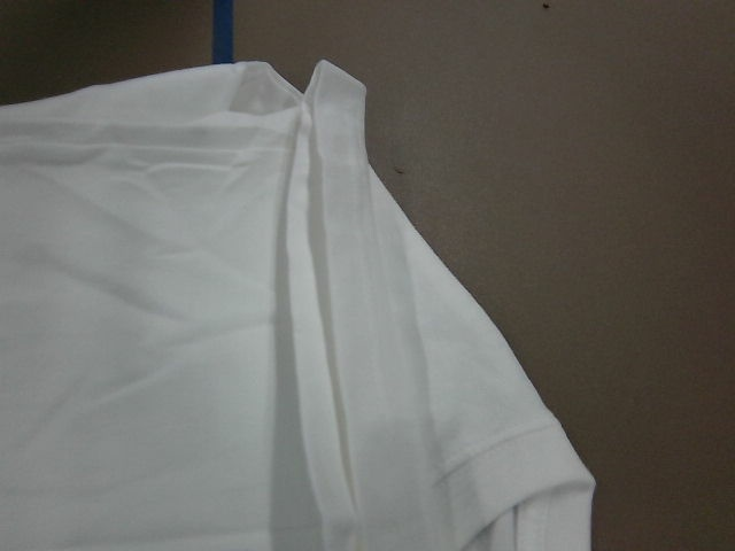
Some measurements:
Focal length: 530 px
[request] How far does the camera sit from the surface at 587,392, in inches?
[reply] 8.3 inches
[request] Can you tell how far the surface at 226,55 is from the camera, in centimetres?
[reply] 26.3 centimetres
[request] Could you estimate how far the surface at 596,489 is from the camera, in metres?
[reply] 0.194 metres
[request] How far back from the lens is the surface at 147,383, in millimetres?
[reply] 187 millimetres
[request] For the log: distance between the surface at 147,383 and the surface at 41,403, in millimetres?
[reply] 34 millimetres
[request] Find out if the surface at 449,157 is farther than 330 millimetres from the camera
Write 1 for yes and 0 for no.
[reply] 0
